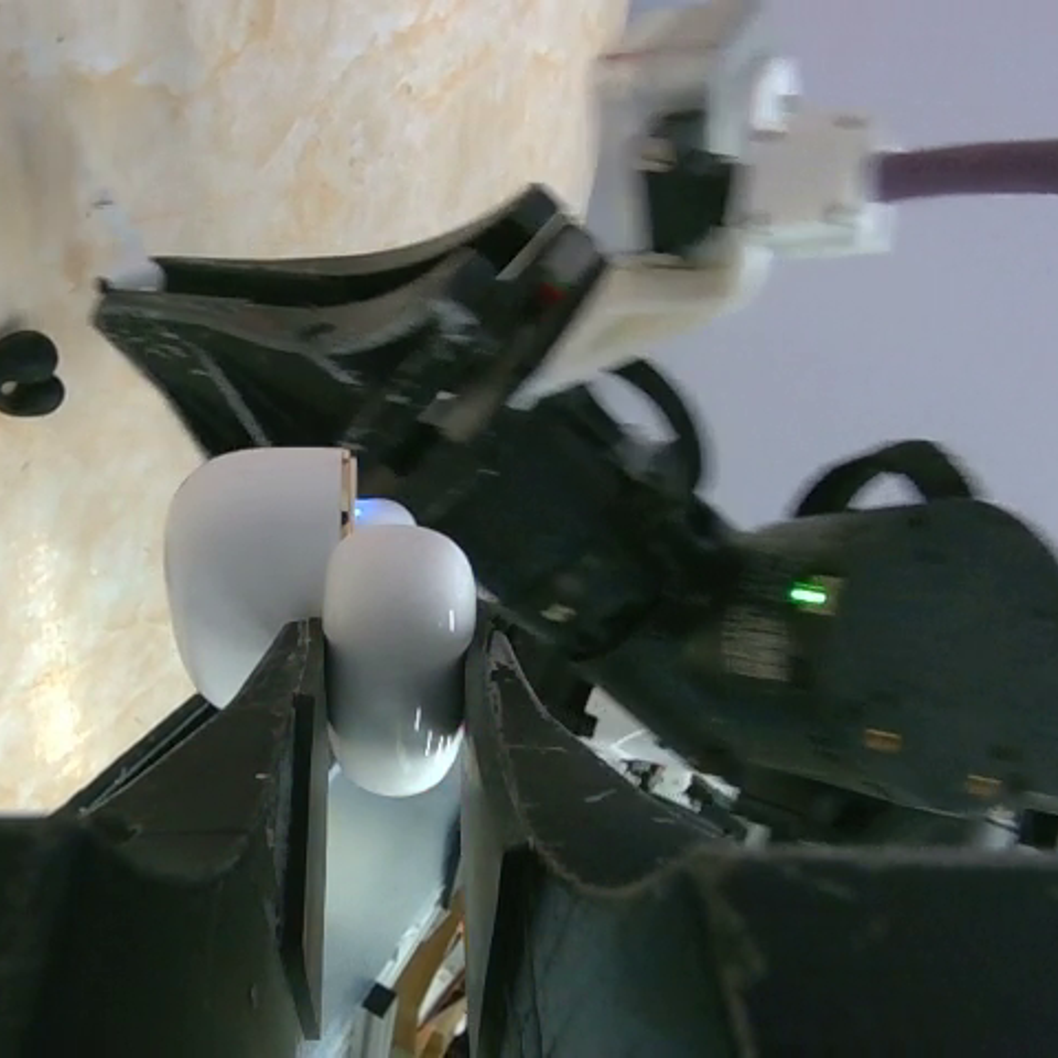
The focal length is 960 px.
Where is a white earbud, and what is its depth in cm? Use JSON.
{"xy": [400, 574], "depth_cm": 12.9}
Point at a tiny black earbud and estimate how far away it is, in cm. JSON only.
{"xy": [23, 386], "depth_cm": 27.4}
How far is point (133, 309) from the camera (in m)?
0.257
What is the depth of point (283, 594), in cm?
14.2
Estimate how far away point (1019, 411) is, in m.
0.687
